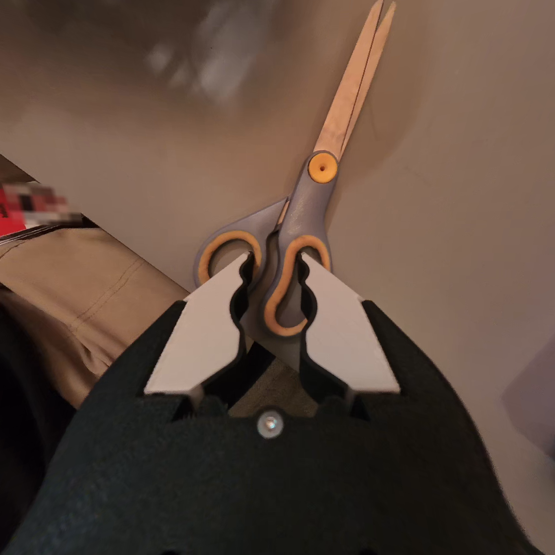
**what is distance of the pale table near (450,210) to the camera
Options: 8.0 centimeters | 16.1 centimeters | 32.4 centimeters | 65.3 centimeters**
16.1 centimeters

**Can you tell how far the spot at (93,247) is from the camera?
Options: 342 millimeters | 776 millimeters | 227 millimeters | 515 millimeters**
227 millimeters

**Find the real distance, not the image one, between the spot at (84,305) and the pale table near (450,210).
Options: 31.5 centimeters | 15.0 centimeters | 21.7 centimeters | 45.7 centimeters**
31.5 centimeters

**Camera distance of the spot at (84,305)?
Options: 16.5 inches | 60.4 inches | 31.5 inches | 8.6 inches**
8.6 inches

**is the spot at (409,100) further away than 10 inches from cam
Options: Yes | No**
No

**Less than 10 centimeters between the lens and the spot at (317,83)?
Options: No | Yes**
No

